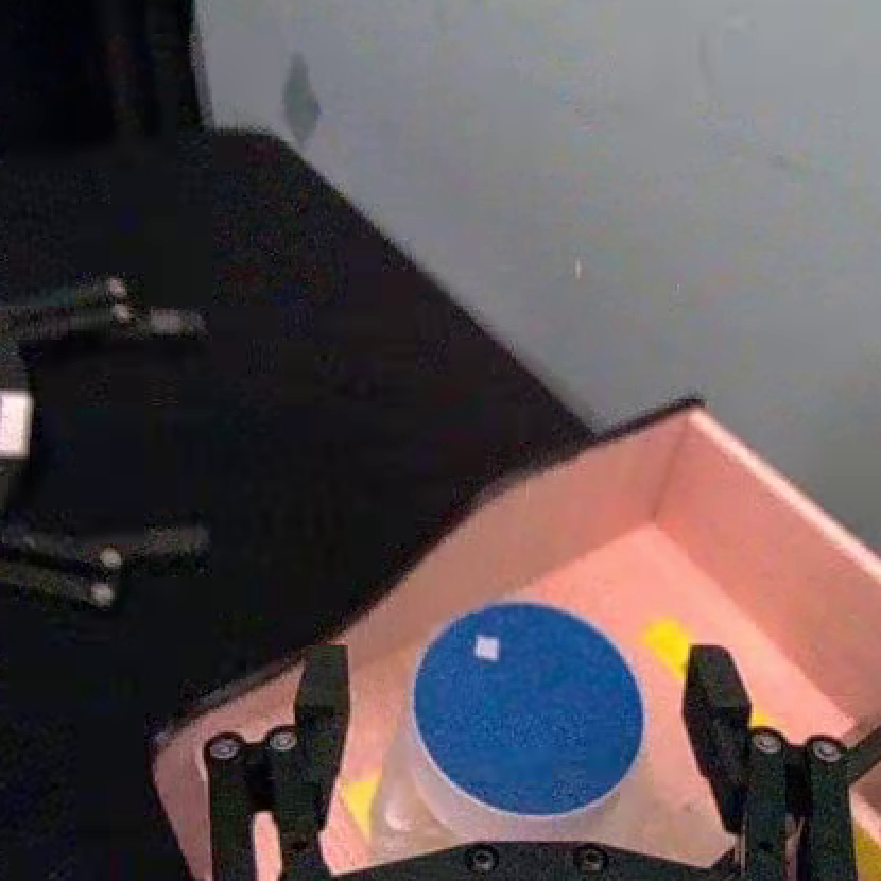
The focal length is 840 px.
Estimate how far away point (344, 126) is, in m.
0.618
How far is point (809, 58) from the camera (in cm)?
29.7
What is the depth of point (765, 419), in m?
0.374
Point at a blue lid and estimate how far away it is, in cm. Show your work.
Pixel: (529, 716)
Endpoints: (412, 709), (642, 709)
Span in pixels = 642 - 412 = 230 px
True span ≈ 5.1 cm
Depth = focal length * true span / span in pixels = 840 * 5.1 / 230 = 18.6 cm
